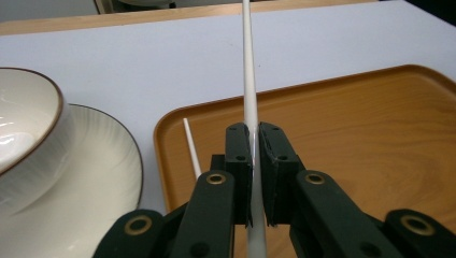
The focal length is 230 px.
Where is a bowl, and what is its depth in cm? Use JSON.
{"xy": [37, 122], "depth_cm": 18.2}
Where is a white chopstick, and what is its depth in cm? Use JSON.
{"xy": [255, 231], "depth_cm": 8.1}
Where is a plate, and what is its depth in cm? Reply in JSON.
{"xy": [59, 228], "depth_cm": 16.1}
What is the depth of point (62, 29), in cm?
36.5
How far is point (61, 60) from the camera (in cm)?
29.3
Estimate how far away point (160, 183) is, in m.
0.20
